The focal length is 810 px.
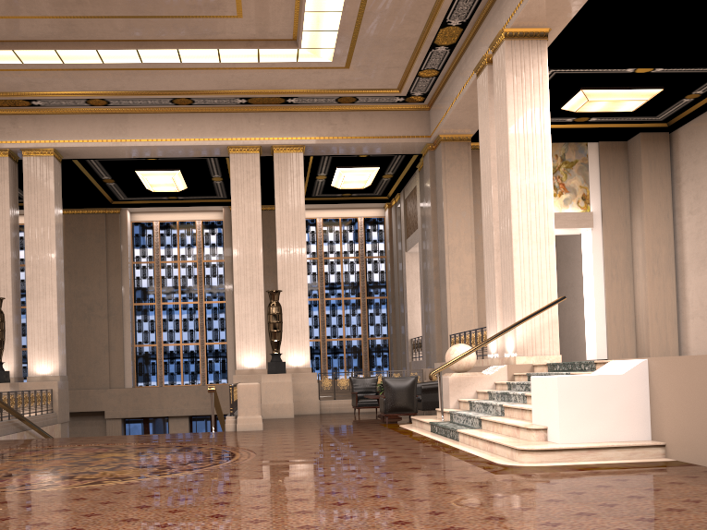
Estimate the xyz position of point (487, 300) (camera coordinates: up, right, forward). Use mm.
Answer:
(-644, 2395, 14667)

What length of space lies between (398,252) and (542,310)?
13.2 m

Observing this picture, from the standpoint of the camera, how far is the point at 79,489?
667 centimetres

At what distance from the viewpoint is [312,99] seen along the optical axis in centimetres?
1916

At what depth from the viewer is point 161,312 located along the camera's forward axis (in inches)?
1024

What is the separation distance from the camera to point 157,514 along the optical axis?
5.30m

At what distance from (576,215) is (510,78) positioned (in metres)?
7.31

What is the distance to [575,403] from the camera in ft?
26.2

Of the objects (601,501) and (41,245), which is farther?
(41,245)

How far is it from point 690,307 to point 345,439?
36.8 ft

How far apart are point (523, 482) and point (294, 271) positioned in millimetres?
13293

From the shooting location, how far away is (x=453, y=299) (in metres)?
18.8

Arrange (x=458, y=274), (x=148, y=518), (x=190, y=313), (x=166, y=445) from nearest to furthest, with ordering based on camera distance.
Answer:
(x=148, y=518), (x=166, y=445), (x=458, y=274), (x=190, y=313)

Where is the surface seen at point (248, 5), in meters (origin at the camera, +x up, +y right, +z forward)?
(4.53, -1.86, 14.81)

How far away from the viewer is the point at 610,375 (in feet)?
26.5

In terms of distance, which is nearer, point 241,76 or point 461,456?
point 461,456

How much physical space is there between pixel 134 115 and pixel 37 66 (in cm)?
284

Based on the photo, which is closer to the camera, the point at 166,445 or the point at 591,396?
the point at 591,396

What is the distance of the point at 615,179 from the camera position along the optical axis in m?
20.4

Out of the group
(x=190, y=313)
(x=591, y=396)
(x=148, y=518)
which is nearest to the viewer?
(x=148, y=518)

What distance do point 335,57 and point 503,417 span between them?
31.3 ft

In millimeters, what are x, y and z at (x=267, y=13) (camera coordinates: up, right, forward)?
(4497, -1555, 15178)

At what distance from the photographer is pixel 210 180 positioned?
23297 mm
